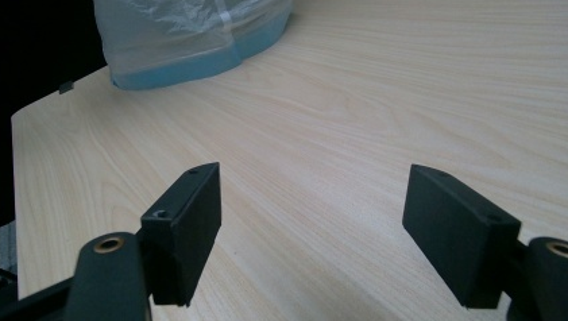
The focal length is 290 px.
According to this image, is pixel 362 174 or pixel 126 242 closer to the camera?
pixel 126 242

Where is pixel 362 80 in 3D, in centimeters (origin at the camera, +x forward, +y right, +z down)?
(24.9, 6.7, -6.8)

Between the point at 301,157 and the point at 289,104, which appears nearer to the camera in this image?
the point at 301,157

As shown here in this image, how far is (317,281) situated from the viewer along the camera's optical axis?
0.14 metres

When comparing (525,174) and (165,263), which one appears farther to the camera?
(525,174)

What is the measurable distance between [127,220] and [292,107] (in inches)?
5.93

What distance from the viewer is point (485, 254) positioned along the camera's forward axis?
2.58 inches

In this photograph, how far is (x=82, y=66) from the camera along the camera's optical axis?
517 mm

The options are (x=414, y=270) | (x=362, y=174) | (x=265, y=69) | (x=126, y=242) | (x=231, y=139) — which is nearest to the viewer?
(x=126, y=242)

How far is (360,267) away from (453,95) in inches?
5.63

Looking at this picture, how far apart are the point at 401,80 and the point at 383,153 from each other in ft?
0.28

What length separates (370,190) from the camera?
164 mm

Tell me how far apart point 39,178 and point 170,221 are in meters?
0.30

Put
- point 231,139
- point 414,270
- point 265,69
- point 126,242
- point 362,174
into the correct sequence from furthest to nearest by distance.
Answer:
1. point 265,69
2. point 231,139
3. point 362,174
4. point 414,270
5. point 126,242

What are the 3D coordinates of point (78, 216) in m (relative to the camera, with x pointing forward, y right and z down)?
(0.218, -0.154, 0.042)

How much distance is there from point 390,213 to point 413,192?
0.06 metres

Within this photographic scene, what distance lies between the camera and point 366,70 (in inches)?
10.15

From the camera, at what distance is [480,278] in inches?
2.66

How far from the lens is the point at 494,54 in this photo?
22.3 cm

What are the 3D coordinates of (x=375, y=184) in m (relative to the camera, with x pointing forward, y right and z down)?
(0.166, 0.052, 0.013)

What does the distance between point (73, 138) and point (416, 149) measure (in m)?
0.35

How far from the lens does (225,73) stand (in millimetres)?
339

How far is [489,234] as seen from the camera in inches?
2.52
